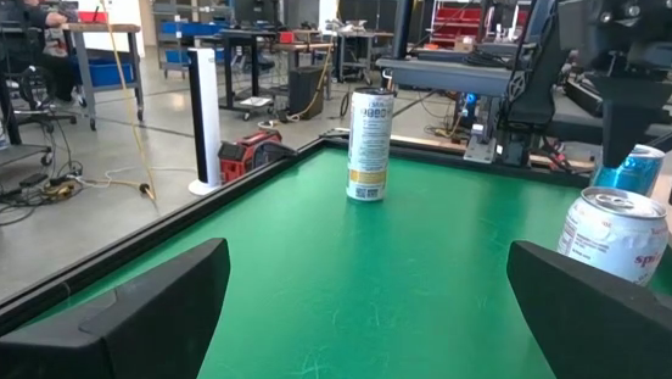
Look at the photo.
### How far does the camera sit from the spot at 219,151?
Roughly 222.4 centimetres from the viewpoint.

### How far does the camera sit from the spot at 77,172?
Roughly 251.9 centimetres from the viewpoint.

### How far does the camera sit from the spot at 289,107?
Roughly 368.7 centimetres from the viewpoint.

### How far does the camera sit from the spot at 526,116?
Roughly 65.9 centimetres from the viewpoint.

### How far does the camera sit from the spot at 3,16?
Roughly 246.7 centimetres from the viewpoint.

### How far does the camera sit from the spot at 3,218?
Roughly 199.1 centimetres from the viewpoint.

